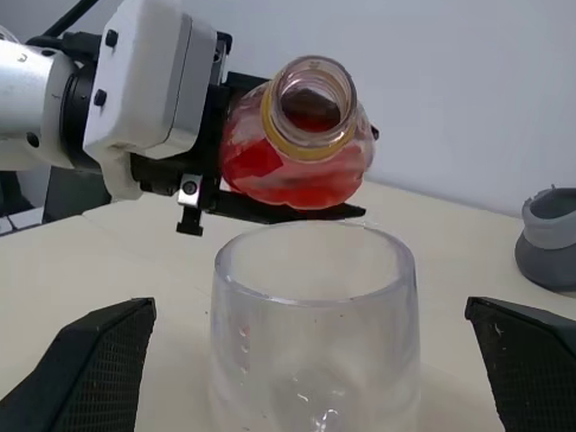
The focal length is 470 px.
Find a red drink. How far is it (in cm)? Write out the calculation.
Pixel: (270, 173)
Edges: (287, 205), (313, 55)
Size in the image = √((313 - 287)² + (205 - 55)²) = 152 px
Physical size ≈ 5.3 cm
Depth = focal length × physical size / size in the image = 470 × 5.3 / 152 = 16.4 cm
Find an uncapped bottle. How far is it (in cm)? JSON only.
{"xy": [299, 148], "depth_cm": 15.1}
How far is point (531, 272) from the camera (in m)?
0.440
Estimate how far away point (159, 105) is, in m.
0.151
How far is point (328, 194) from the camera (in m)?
0.166
